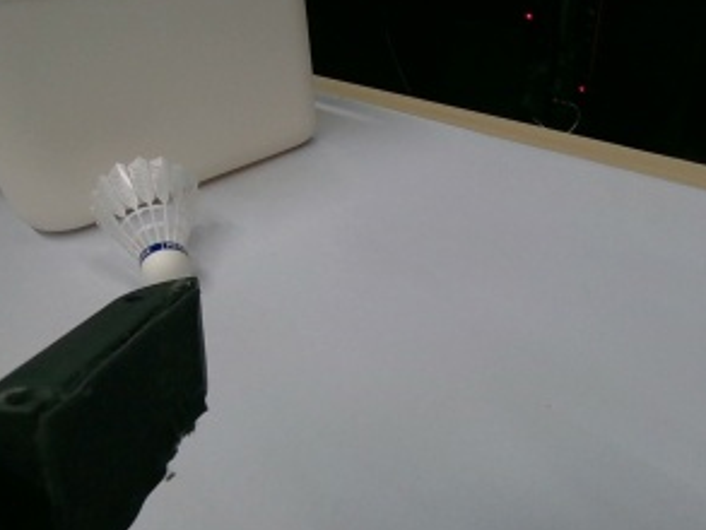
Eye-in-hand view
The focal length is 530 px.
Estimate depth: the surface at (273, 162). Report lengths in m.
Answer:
0.454
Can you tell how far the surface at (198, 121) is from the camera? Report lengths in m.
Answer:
0.396
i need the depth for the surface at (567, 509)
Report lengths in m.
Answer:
0.177
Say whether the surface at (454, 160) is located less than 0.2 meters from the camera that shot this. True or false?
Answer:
false
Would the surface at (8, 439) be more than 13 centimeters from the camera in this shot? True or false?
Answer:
false
